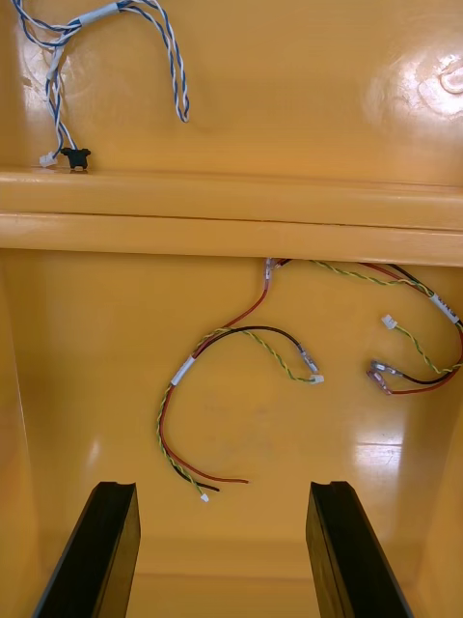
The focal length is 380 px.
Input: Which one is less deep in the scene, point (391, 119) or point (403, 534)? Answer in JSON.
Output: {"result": "point (391, 119)"}
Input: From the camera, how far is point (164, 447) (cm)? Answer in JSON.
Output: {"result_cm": 27}
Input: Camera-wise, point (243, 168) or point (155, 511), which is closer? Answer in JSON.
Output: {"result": "point (243, 168)"}
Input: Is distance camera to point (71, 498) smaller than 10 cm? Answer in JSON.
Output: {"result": false}
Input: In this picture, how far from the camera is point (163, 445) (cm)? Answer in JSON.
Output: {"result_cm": 27}
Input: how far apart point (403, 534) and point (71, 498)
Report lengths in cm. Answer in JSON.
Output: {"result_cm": 26}
